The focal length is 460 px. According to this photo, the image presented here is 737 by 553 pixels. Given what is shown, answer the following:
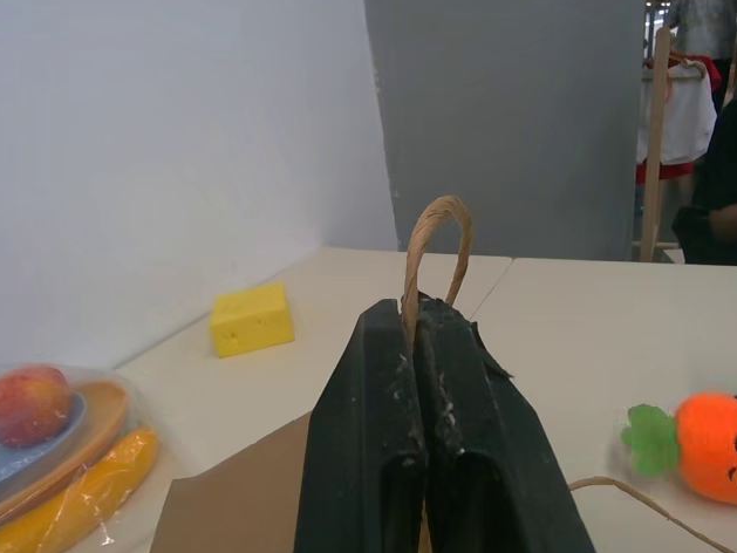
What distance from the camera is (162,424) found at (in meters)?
0.46

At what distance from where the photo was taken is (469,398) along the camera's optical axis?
0.06 m

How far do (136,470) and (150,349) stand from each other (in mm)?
324

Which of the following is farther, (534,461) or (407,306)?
(407,306)

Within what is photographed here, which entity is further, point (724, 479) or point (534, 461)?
point (724, 479)

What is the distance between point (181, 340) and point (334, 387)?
0.66 m

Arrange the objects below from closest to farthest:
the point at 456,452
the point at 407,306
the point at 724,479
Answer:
the point at 456,452 → the point at 407,306 → the point at 724,479

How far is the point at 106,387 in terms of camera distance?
0.50m

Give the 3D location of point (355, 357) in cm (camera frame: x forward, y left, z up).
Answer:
(7.3, 0.2, -1.3)

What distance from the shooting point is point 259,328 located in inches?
23.62

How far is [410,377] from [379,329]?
0.041ft

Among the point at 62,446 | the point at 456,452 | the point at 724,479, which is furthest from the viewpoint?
the point at 62,446

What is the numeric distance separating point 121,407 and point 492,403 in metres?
0.47

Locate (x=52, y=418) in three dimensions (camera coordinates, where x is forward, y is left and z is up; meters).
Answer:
(0.420, 0.290, -0.131)

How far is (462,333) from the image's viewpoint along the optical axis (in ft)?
0.25

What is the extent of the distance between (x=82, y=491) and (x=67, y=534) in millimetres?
29

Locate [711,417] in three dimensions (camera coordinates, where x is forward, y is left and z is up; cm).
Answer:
(29.7, -22.3, -9.2)

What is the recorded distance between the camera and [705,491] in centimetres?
28.8

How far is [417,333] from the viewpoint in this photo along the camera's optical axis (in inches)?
3.04

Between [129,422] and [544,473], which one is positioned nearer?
[544,473]

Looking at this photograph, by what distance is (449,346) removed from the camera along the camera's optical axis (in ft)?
0.24

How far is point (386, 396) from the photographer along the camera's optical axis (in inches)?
2.47
